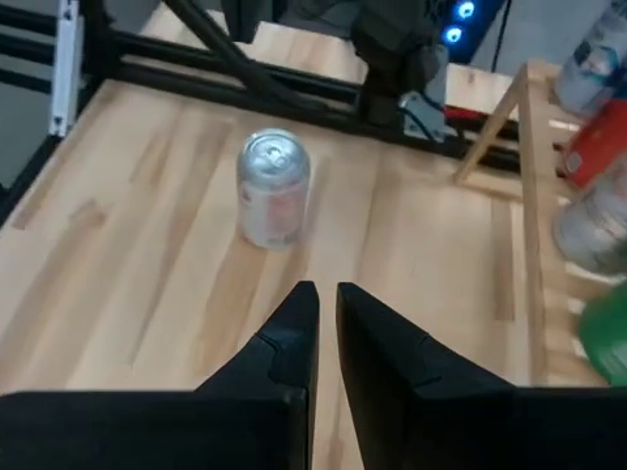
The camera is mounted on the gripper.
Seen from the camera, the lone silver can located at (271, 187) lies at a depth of 14 inches.
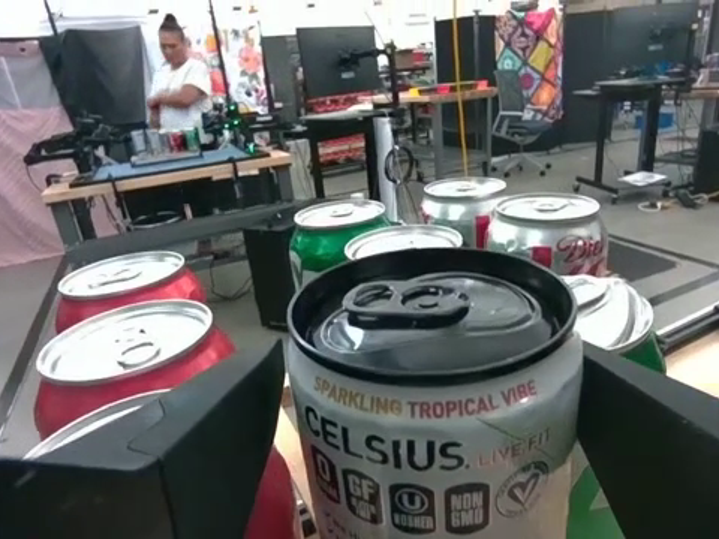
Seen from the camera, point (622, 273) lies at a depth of 105 inches.
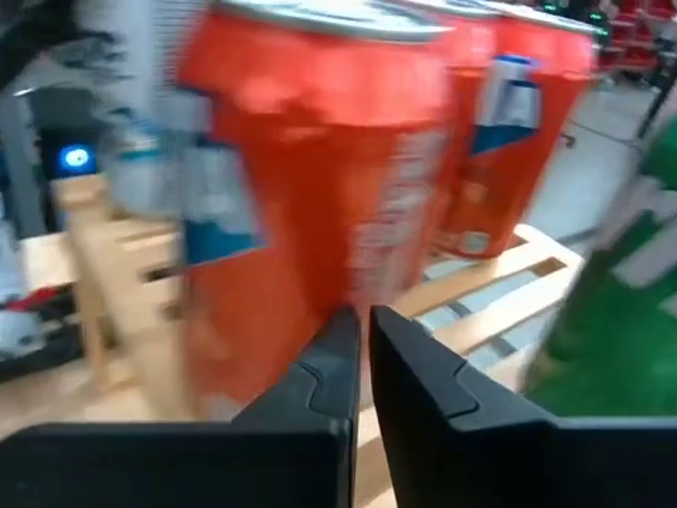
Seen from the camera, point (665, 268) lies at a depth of 4 inches.
